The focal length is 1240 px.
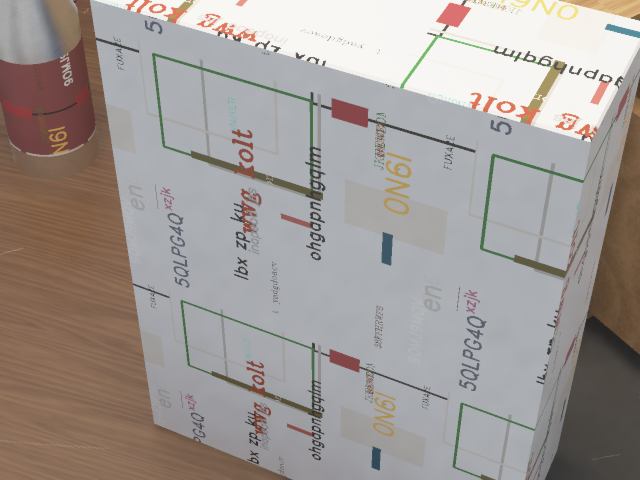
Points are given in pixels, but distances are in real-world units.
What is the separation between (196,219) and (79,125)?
0.725 ft

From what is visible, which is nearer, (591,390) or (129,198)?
(129,198)

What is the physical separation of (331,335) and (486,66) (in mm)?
122

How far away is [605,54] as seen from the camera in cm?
35.4

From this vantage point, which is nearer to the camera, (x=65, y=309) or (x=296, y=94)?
(x=296, y=94)

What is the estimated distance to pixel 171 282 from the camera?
451 millimetres

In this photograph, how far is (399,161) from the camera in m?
0.362

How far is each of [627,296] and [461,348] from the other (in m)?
0.145

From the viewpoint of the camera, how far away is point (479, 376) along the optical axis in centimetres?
40.8

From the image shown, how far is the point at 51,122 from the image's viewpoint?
61.0 cm

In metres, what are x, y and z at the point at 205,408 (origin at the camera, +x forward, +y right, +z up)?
(0.496, -0.046, -0.067)

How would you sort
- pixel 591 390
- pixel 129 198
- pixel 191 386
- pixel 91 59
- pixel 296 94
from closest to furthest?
1. pixel 296 94
2. pixel 129 198
3. pixel 191 386
4. pixel 591 390
5. pixel 91 59

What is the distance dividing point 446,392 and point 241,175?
0.336ft

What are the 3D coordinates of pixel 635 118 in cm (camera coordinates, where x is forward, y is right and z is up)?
(47.2, 12.0, 4.6)

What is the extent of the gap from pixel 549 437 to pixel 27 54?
0.980ft

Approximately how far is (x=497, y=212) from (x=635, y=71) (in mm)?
60

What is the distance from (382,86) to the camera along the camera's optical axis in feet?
1.137

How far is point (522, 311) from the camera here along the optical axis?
0.379 metres

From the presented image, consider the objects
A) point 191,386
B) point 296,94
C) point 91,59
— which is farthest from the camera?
point 91,59

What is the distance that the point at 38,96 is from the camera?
1.962 ft

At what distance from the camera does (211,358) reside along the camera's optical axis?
18.54 inches

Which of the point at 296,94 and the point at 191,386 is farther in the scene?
the point at 191,386

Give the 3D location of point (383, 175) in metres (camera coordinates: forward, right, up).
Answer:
(0.368, 0.019, 0.019)
